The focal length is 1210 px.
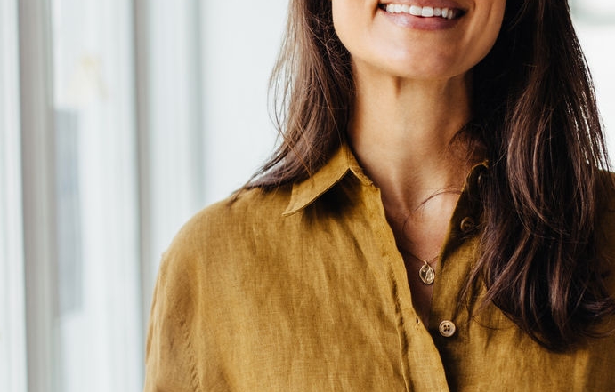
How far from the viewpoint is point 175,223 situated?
359 cm

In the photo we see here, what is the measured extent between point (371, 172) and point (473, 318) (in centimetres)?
19

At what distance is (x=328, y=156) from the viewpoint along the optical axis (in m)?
1.25

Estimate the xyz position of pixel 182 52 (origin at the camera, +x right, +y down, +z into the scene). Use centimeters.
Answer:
(-37, -43, 368)

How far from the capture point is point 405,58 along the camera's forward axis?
114 cm

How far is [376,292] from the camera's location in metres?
1.18

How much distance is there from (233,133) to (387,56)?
2.75m

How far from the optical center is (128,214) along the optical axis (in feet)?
10.0

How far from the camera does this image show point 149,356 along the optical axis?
4.06 ft

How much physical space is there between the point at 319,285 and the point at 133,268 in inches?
77.8

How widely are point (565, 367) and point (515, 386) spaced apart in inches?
2.0

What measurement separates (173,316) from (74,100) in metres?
1.40

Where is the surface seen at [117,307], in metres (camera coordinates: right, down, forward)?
(-0.46, 0.27, 2.98)

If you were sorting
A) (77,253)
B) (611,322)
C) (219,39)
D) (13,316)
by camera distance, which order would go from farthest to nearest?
(219,39)
(77,253)
(13,316)
(611,322)

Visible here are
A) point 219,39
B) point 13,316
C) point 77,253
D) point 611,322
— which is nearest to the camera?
point 611,322

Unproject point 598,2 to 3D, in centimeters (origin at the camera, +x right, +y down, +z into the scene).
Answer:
(217, -145, 892)

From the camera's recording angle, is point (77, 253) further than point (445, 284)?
Yes

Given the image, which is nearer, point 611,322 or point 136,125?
point 611,322

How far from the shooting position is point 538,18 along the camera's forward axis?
1.23 meters

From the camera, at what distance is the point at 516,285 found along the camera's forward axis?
1.15 metres

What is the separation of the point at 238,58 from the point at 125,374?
126 cm

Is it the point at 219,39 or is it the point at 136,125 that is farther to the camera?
the point at 219,39

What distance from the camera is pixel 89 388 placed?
271cm
